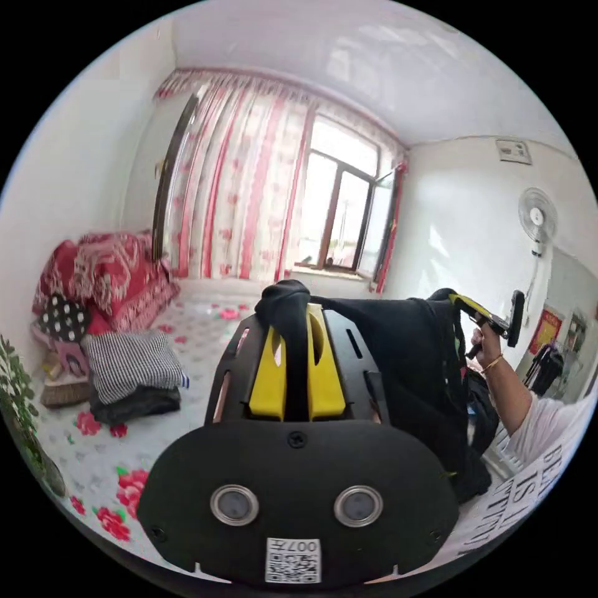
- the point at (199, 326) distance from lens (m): 1.2
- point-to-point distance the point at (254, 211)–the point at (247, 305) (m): 1.0
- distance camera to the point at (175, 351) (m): 0.9
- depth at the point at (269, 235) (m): 1.8
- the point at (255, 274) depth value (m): 1.8
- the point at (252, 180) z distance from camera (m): 1.5
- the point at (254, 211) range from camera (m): 1.6
